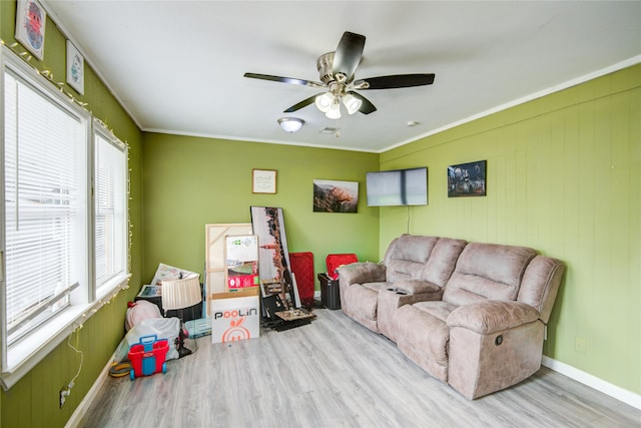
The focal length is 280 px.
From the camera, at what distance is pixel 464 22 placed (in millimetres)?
1695

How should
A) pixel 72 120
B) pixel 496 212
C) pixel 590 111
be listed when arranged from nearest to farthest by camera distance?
pixel 72 120
pixel 590 111
pixel 496 212

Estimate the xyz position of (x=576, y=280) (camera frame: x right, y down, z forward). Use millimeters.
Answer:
(2222, 574, 2459)

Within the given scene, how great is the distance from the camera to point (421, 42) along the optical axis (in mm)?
1899

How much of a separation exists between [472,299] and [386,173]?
7.39 ft

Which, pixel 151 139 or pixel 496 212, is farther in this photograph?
pixel 151 139

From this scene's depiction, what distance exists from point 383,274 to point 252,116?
269 cm

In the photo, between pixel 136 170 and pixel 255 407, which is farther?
pixel 136 170

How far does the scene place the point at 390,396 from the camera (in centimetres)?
224

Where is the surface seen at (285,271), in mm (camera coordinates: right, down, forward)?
(-509, 842, 4176)

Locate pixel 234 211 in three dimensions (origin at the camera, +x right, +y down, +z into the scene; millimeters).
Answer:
(-1294, -30, 4281)

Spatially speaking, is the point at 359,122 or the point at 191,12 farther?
the point at 359,122

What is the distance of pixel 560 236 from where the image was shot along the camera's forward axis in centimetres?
256

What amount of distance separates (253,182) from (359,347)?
8.97ft

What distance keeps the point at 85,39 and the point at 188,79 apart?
70 cm

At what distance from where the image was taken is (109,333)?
2541mm

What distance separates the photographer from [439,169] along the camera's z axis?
388 cm

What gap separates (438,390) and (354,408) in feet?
2.43

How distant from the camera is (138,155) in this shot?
3670mm

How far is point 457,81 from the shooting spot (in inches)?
97.0

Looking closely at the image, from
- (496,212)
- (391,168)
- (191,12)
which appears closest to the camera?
(191,12)

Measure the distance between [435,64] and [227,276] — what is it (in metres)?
3.28

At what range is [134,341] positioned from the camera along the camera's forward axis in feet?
9.11
